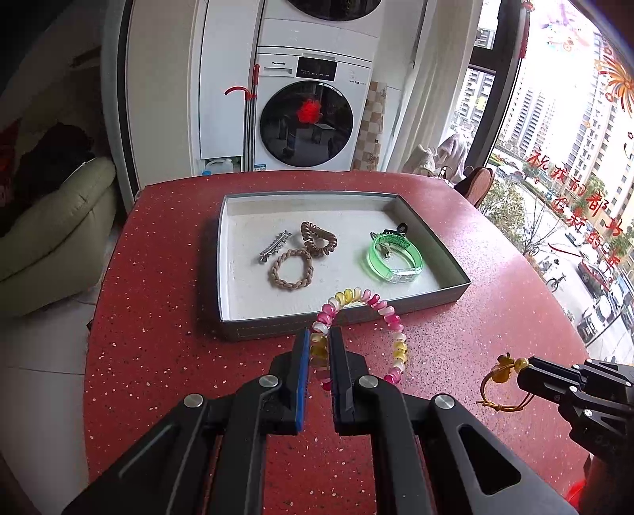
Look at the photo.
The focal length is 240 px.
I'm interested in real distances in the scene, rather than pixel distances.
[request] The point at [461, 164] to the point at [151, 225], how far?
[reply] Straight line: 43.7 inches.
[request] For this image, determine the depth of the point at [207, 123].
[reply] Around 37.7 inches.
[request] Tell me how far into the scene the point at [330, 69] sits, measured from the camera.
[reply] I'd estimate 35.0 inches.
[request] Depth-wise, which is further back, the point at [185, 81] or the point at [342, 138]?
[reply] It would be the point at [342, 138].
[request] How far does the camera sit from the point at [461, 164]?
[reply] It's roughly 34.0 inches from the lens.
[request] Is the point at [151, 225] nearer than 4.9 inches to the camera or not?
[reply] No.
